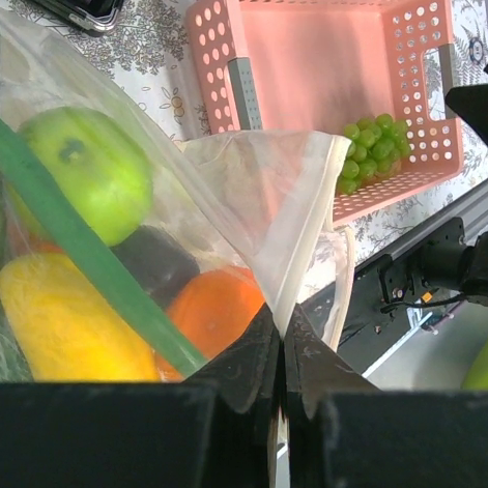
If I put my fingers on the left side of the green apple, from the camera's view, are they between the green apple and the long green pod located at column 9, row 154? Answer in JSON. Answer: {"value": "yes"}
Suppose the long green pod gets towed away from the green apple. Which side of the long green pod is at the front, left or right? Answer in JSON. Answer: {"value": "left"}
